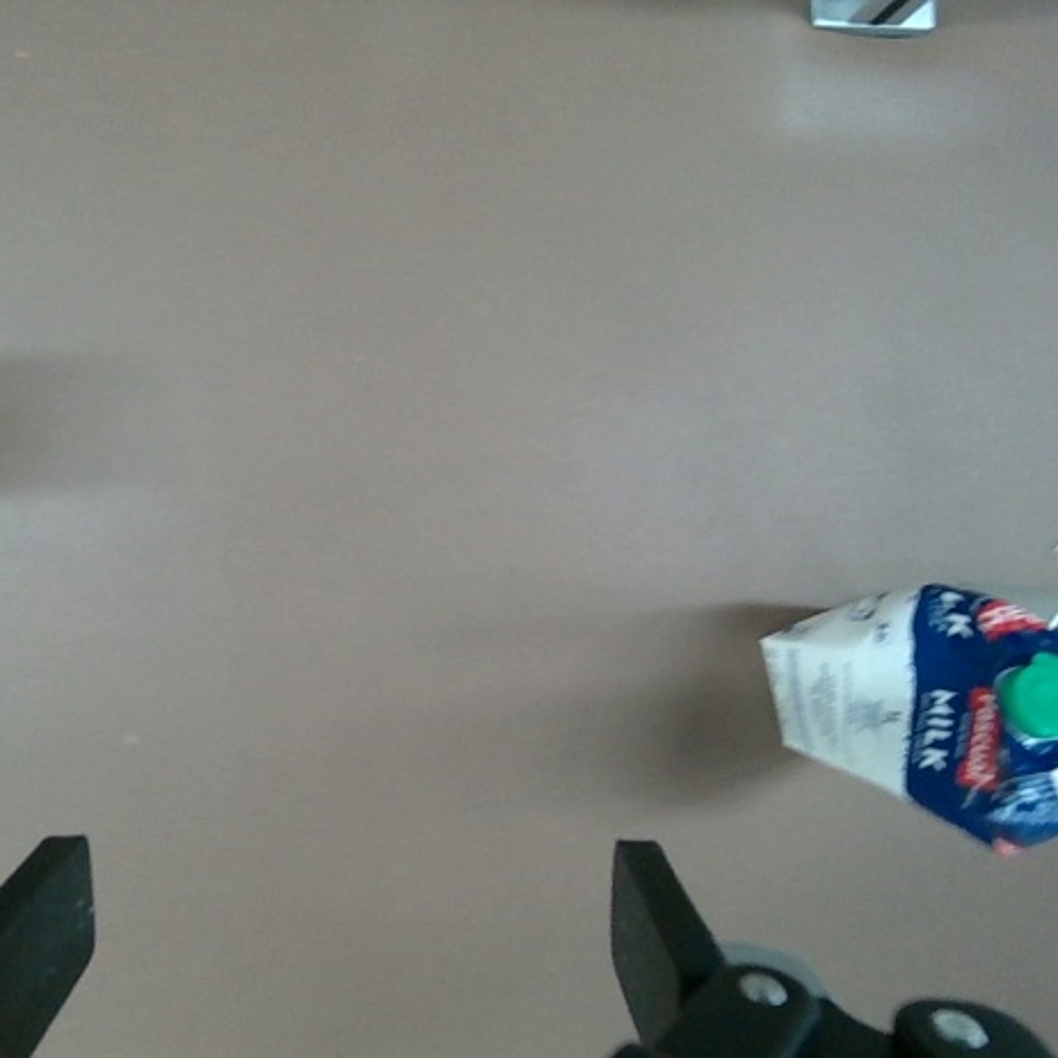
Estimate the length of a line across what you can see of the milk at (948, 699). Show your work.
Real size ≈ 12.3 cm
Endpoints: (925, 589), (978, 839)
Apparent size = √((978 − 925)² + (839 − 589)²) = 256 px
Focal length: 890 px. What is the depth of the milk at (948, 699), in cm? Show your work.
Depth = focal length × real size ÷ apparent size = 890 × 12.3 ÷ 256 = 42.8 cm
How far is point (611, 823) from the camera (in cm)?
54.6
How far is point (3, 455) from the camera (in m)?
0.503
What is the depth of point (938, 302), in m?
0.566
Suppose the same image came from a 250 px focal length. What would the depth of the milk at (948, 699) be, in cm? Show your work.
Depth = focal length × real size ÷ apparent size = 250 × 12.3 ÷ 256 = 12.0 cm
